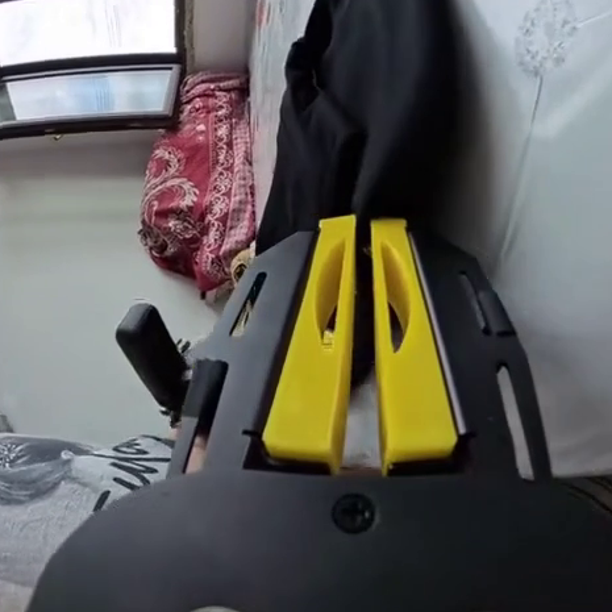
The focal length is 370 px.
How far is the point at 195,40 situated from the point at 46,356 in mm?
1602

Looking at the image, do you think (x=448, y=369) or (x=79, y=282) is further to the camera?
(x=79, y=282)

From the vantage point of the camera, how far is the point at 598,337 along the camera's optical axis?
9.2cm

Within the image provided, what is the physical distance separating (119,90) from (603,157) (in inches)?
80.63

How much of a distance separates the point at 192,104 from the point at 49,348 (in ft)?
4.25

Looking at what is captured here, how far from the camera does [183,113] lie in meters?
1.50

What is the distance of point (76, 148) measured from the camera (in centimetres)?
177.0

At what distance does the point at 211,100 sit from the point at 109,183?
75.3 centimetres

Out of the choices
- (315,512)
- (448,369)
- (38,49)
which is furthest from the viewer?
(38,49)

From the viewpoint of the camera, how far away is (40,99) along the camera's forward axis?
1.44 meters

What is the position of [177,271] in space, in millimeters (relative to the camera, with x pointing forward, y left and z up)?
(1696, 612, 146)

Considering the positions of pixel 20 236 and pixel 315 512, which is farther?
pixel 20 236

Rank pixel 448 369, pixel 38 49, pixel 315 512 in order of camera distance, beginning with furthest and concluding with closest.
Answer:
pixel 38 49, pixel 448 369, pixel 315 512

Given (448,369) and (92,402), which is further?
(92,402)

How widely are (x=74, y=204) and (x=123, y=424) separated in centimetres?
112.3

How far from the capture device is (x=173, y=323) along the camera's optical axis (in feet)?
5.40

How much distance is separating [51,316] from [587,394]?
1908mm

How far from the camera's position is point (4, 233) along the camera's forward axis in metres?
1.54

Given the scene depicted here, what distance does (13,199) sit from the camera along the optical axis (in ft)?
5.25

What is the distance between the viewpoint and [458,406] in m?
0.07

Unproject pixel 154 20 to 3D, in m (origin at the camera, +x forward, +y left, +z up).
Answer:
(1.402, 0.809, 1.378)

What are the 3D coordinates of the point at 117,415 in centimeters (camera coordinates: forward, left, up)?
(146.3, 79.7, -48.8)

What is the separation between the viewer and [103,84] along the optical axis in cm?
151.1
